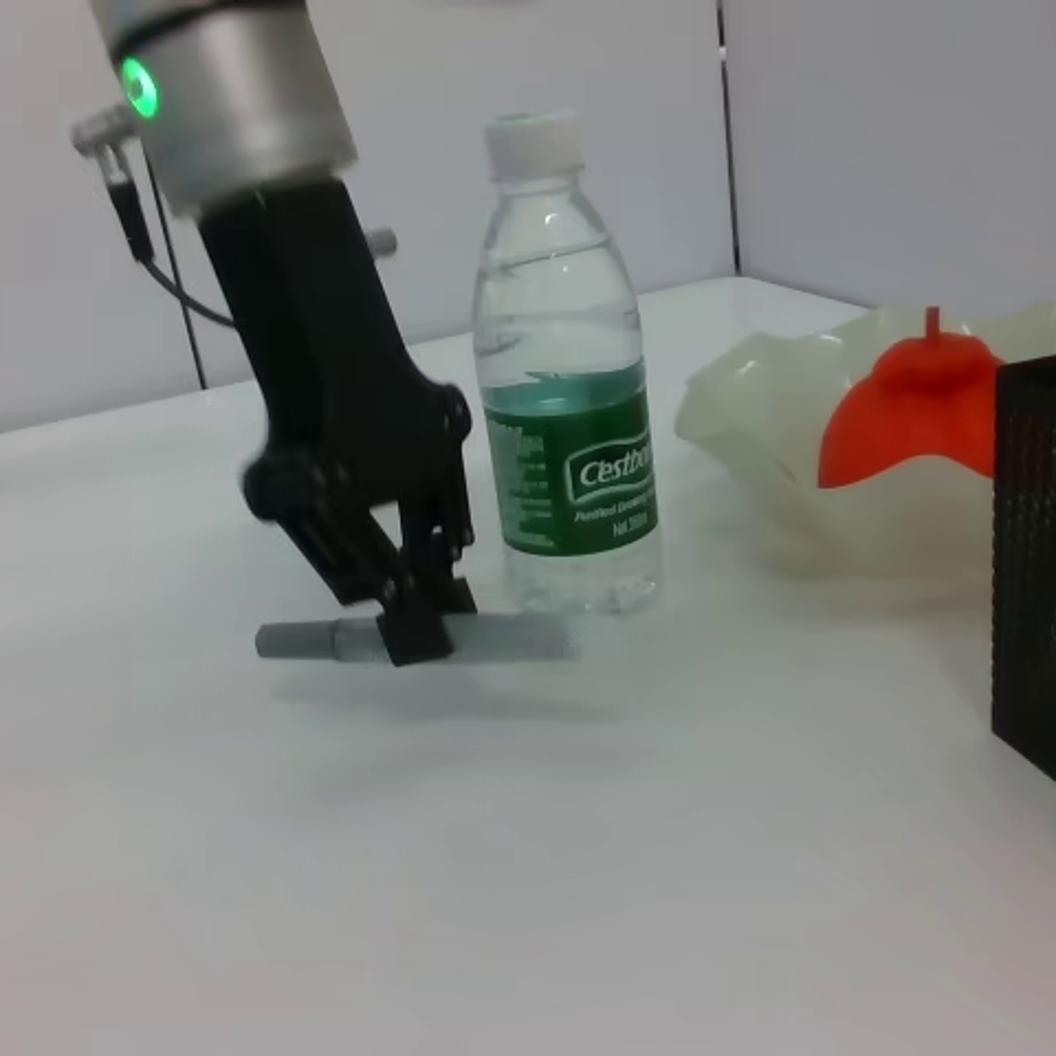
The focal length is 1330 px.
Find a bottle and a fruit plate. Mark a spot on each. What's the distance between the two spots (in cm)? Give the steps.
Bottle: pixel (562, 372), depth ≈ 45.4 cm
Fruit plate: pixel (757, 408), depth ≈ 57.5 cm
Offset in the image plane ≈ 8.7 cm
Depth offset = 57.5 − 45.4 = 12.1 cm
Distance = √(offset in the image plane² + depth offset²) = √(8.7² + 12.1²) = 14.9 cm
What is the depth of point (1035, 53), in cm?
66.1
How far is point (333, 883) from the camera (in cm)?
36.3
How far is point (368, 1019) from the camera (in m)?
0.312
